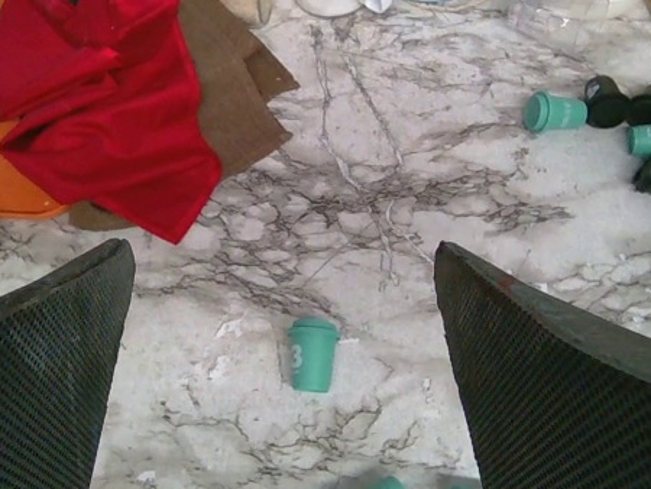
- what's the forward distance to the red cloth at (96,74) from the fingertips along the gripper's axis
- 30.6 cm forward.
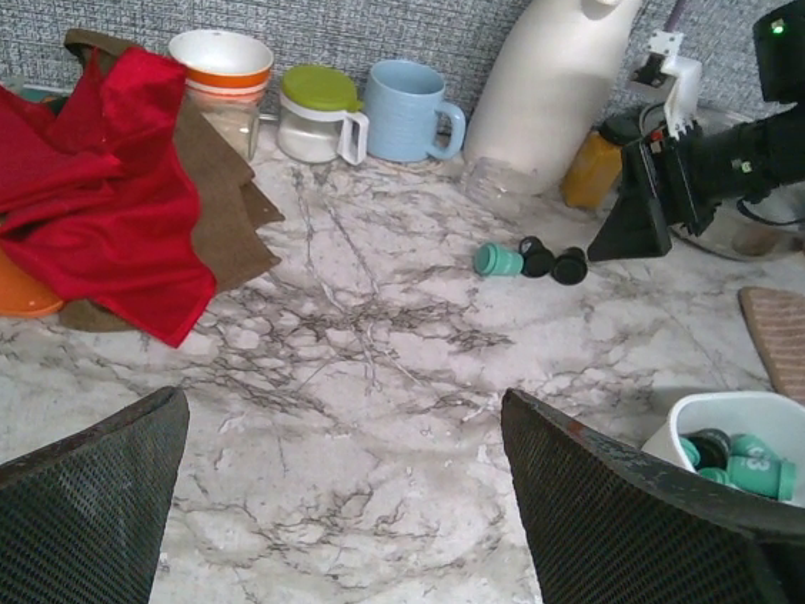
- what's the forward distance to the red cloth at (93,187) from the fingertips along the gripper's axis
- 32.7 cm forward.
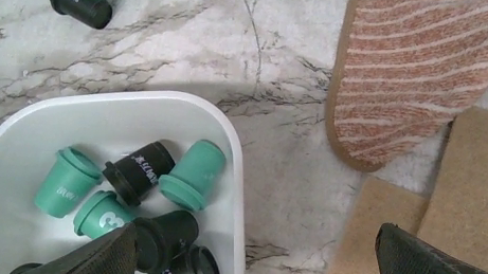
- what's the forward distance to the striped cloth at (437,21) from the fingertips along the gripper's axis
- 19.1 cm forward.
